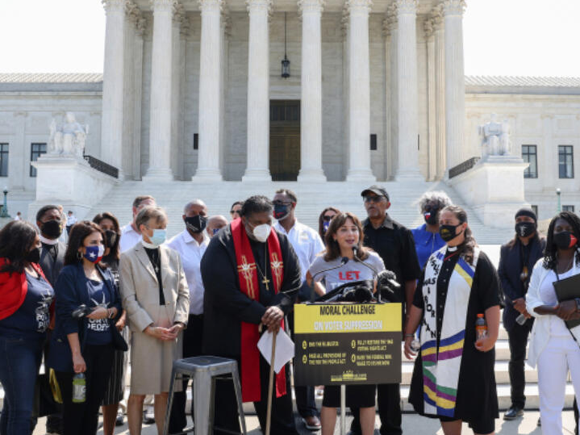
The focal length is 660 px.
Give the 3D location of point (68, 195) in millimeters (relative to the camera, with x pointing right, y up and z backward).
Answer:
(-8912, 890, -26794)

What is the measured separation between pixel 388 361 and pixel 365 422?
2.06 ft

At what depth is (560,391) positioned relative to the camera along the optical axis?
577 centimetres

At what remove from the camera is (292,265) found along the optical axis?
259 inches

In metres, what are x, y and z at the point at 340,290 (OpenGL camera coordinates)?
(0.46, -0.65, -5.94)

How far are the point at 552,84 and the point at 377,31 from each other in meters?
18.8

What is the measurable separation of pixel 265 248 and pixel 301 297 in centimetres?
59

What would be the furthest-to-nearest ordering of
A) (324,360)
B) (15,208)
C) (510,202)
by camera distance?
1. (15,208)
2. (510,202)
3. (324,360)

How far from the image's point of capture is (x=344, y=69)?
3766 centimetres

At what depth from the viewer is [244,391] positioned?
21.3 ft

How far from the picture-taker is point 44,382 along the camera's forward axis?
20.9 feet

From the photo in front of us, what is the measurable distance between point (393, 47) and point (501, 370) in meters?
30.2

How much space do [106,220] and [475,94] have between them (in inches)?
1686

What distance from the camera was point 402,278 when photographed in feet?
23.2

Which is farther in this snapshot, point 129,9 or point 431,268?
point 129,9

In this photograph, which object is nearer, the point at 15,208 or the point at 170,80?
the point at 170,80

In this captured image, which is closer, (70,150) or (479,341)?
(479,341)

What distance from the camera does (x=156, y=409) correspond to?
21.4 ft

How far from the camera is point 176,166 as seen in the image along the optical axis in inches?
1459

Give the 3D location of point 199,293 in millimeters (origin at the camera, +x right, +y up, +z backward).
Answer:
(-1009, -844, -7451)

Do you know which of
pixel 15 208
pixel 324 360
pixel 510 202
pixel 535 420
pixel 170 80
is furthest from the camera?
pixel 15 208

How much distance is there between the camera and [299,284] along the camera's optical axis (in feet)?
21.9

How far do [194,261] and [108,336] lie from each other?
5.87 feet
